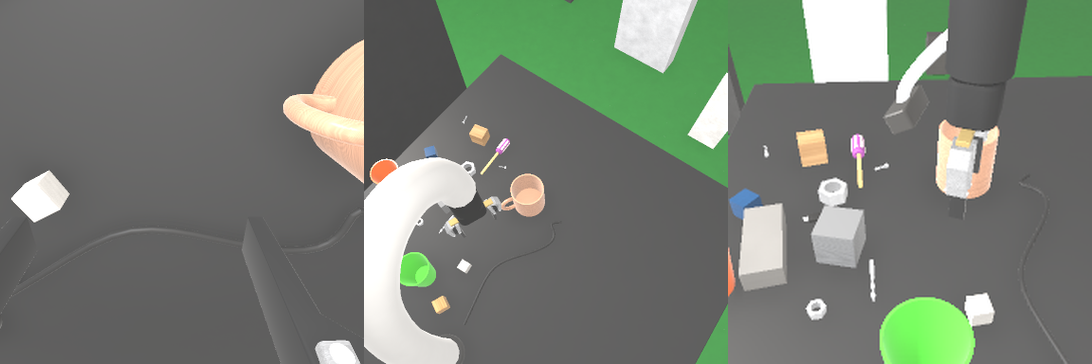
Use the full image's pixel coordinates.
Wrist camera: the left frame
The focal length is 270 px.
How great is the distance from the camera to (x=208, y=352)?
336 mm

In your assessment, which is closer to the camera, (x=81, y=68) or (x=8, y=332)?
(x=81, y=68)

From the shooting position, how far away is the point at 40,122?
0.18m

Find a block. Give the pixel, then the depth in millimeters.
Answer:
(40, 196), 185 millimeters

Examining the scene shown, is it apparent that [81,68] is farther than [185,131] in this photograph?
No

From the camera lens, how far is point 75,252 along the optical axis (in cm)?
23.9

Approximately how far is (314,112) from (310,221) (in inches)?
5.63

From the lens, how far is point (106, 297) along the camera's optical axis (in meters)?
0.28

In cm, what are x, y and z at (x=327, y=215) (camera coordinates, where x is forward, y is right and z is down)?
(23.5, 12.4, 2.9)

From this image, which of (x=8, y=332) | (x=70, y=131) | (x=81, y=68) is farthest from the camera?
(x=8, y=332)

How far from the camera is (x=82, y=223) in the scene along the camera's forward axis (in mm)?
229

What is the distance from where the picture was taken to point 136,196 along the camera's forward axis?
21.8 cm

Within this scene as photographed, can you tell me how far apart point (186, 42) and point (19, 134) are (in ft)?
0.44

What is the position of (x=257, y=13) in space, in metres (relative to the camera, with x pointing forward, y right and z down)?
(0.157, 0.044, -0.099)

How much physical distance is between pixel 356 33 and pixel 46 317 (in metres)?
0.38

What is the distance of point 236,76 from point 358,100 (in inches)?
2.77

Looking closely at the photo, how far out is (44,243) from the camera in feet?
0.78

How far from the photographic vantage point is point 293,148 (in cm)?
20.2
